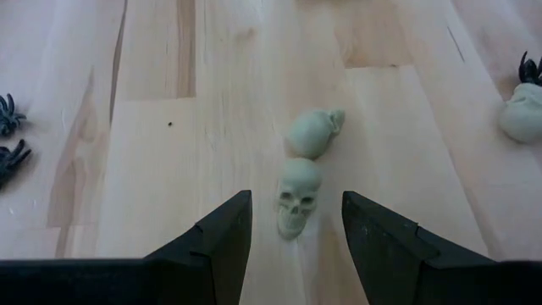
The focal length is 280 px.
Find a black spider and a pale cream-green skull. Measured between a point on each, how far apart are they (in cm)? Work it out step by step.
Black spider: pixel (10, 118), depth ≈ 13.6 cm
Pale cream-green skull: pixel (300, 182), depth ≈ 12.0 cm
Difference in the image plane ≈ 14.7 cm
Depth difference = 13.6 - 12.0 = 1.6 cm
Total distance = sqrt(difference in the image plane^2 + depth difference^2) = sqrt(14.7^2 + 1.6^2) = 14.8 cm
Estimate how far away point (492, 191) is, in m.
0.135
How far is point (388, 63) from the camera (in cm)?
16.5
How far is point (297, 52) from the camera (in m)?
0.165
